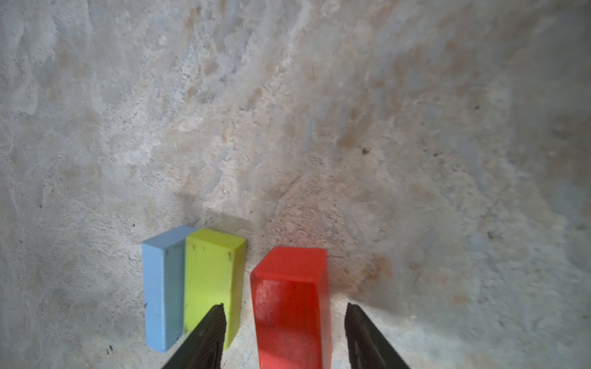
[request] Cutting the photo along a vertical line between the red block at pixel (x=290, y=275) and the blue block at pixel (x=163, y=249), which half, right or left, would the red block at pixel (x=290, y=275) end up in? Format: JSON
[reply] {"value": "right"}
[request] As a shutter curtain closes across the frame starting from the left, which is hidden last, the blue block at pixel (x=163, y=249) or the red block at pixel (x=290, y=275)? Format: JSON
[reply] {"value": "the red block"}
